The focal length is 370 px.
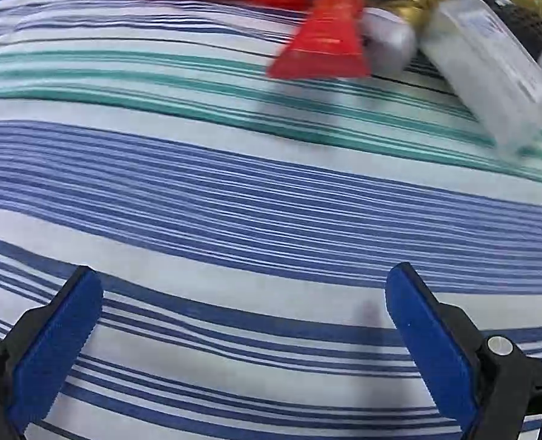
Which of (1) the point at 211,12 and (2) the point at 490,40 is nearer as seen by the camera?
(2) the point at 490,40

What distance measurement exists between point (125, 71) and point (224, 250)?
0.390ft

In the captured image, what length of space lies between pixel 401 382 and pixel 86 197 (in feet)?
0.45

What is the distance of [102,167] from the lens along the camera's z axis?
0.15 metres

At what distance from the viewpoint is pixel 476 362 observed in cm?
7.1

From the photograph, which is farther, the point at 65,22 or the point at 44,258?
the point at 65,22

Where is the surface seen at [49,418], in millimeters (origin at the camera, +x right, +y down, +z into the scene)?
(-70, 69, 94)

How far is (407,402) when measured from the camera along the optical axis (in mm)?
112

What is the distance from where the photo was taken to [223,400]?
0.11 meters

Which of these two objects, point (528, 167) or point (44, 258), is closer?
point (44, 258)

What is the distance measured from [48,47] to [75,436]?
8.56 inches

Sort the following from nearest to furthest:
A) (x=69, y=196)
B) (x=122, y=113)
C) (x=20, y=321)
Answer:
(x=20, y=321)
(x=69, y=196)
(x=122, y=113)

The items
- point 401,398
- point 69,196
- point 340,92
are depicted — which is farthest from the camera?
point 340,92

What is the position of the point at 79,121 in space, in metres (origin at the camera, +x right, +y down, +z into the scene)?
(-0.093, -0.046, 0.158)

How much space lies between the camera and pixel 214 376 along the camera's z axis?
11.1 centimetres

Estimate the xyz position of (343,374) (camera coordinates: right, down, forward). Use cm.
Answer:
(2.5, 5.2, 11.6)

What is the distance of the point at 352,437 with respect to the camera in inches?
4.12

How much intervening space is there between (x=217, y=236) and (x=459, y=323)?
0.09 metres

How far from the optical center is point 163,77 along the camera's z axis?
178mm

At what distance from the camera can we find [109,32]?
0.648 feet

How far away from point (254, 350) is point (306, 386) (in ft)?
0.07

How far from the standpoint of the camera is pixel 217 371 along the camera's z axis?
0.368ft

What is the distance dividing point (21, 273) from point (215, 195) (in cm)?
8.3
